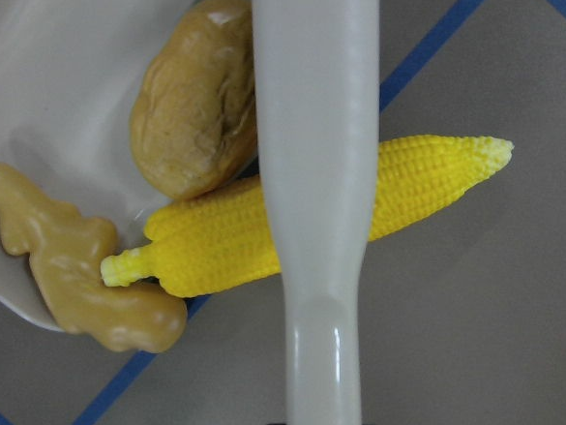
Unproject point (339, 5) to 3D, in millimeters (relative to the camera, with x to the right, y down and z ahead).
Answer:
(15, -57, 122)

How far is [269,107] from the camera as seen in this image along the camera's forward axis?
0.438ft

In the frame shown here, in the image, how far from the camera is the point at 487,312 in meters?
0.248

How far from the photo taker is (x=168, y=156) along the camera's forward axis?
7.84 inches

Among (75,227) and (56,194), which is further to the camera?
(56,194)

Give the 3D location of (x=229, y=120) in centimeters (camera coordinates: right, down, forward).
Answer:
(-2.3, -4.0, 19.6)

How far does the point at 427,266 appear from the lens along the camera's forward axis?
24.8cm

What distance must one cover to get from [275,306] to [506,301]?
12.8cm

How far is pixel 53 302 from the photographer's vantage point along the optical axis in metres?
0.232

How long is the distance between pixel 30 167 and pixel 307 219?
199mm

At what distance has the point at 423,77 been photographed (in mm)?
235

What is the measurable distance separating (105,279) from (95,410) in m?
0.102

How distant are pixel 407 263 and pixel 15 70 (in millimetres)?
244

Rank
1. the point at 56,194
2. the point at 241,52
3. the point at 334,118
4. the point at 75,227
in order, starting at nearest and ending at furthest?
the point at 334,118 → the point at 241,52 → the point at 75,227 → the point at 56,194

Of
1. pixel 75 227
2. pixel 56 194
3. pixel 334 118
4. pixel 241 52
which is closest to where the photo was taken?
pixel 334 118

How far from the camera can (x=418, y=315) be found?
9.91 inches

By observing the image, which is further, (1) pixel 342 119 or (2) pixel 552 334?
(2) pixel 552 334

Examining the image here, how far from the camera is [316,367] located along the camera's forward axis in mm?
131

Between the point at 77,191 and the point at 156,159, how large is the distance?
0.274 feet

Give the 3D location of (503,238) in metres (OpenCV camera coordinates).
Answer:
(0.120, 0.014, 0.242)

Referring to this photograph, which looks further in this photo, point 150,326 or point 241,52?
point 150,326

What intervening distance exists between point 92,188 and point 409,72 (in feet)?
0.613

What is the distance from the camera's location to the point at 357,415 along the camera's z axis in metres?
0.136
